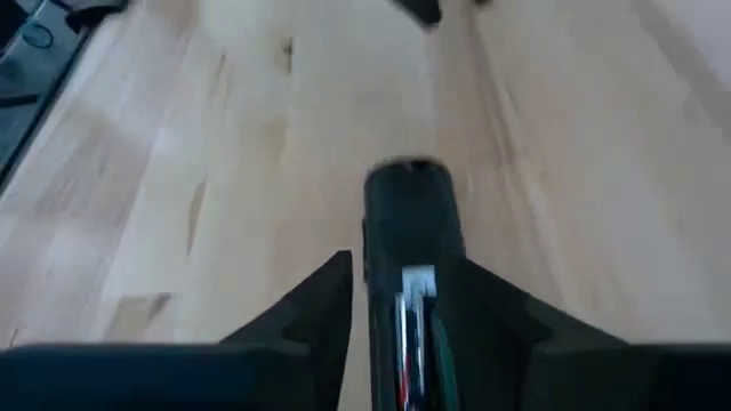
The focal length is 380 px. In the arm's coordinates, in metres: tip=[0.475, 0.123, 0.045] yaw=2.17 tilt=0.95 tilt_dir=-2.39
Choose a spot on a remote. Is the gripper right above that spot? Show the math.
Remote: pixel (412, 247)
Spot straight below the gripper: (409, 298)
Gap right in the image ≈ 0.003 m
Gap up in the image ≈ 0.020 m
Image right, in the arm's axes = (cos(yaw), sin(yaw)) = (cos(2.17), sin(2.17)) = (-0.564, 0.826)
Image up, in the arm's axes = (-sin(yaw), cos(yaw)) = (-0.826, -0.564)
Move = gap right · image right + gap up · image up = 0.003 · (-0.564, 0.826) + 0.020 · (-0.826, -0.564) = (-0.018, -0.009) m
Target = tip + move = (0.475, 0.123) + (-0.018, -0.009) = (0.457, 0.114) m
Length of the move = √((-0.018)² + (-0.009)²) = 0.02012 m
Lined up (within 0.02 m)? 0.02012 ≥ 0.02, so no
